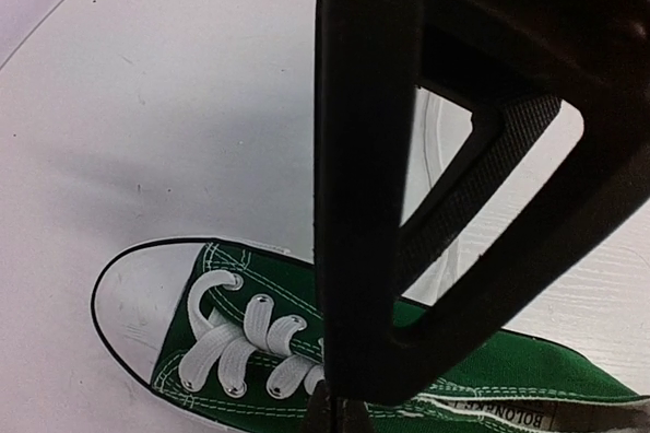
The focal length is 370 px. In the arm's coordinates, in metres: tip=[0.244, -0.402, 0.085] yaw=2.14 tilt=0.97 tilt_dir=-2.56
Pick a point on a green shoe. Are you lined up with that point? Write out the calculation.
Green shoe: pixel (212, 320)
Where the gripper would land, going straight down: (341, 390)
Error right in the image ≈ -0.054 m
Error up in the image ≈ 0.027 m
Image right, in the arm's axes = (cos(yaw), sin(yaw)) = (cos(2.14), sin(2.14)) = (-0.539, 0.842)
Image up, in the arm's axes = (-sin(yaw), cos(yaw)) = (-0.842, -0.539)
Move = error right * image right + error up * image up = -0.054 * (-0.539, 0.842) + 0.027 * (-0.842, -0.539) = (0.006, -0.060) m
New position = tip + move = (0.244, -0.402) + (0.006, -0.060) = (0.250, -0.462) m
Distance to move = sqrt(0.006^2 + (-0.060)^2) = 0.060 m
Lined up (within 0.02 m)? 0.060 >= 0.02, so no
